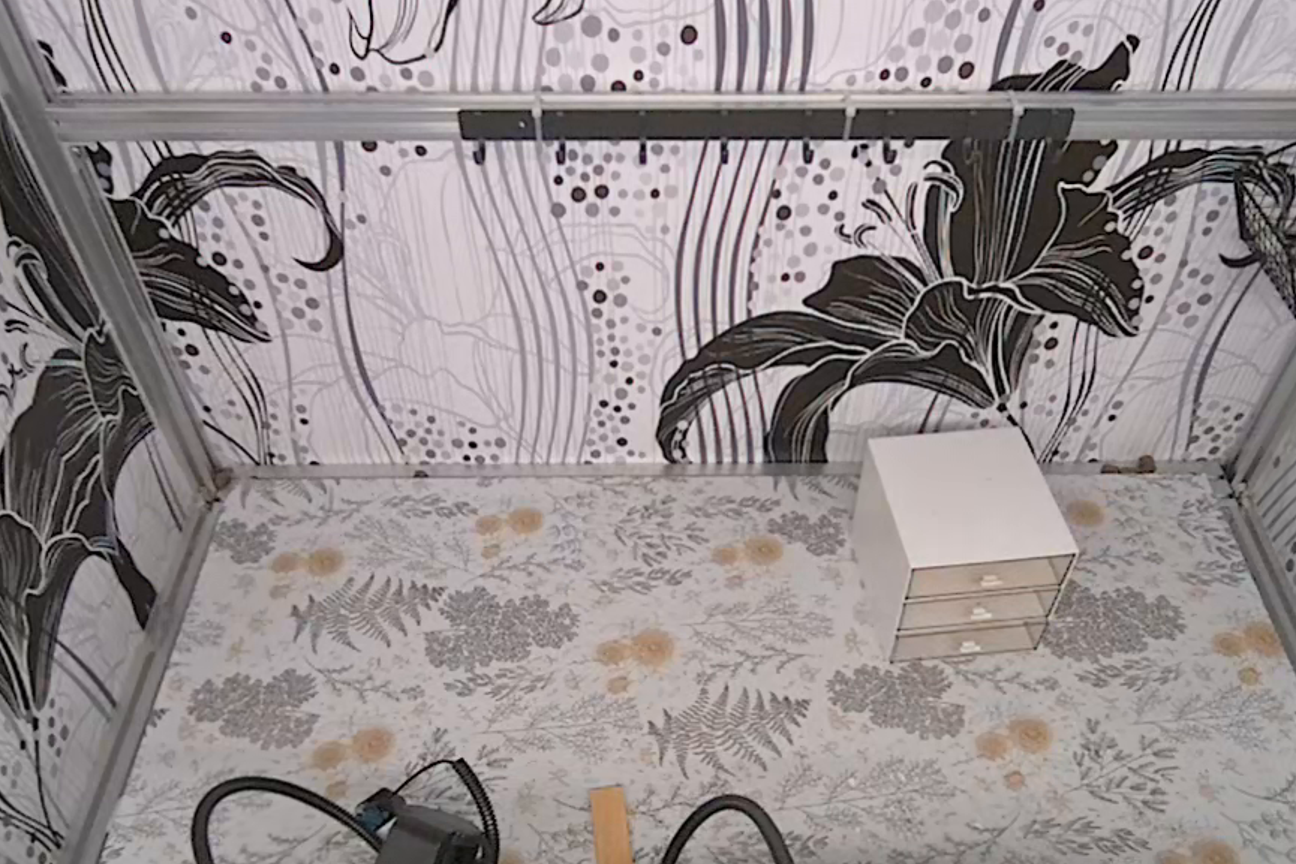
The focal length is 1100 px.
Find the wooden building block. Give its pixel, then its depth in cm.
(612, 816), 95.6 cm
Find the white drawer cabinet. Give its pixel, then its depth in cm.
(965, 542), 98.1 cm
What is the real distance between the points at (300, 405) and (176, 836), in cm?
48.3
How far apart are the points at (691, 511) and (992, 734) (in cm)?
39.6
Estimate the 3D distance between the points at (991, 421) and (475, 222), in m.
0.600
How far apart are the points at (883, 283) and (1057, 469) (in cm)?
34.2
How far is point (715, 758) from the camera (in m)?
1.008
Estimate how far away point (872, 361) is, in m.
1.178
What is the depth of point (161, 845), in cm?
95.7
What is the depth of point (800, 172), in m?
1.010
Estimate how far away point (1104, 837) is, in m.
0.953
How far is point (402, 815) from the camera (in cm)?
69.6
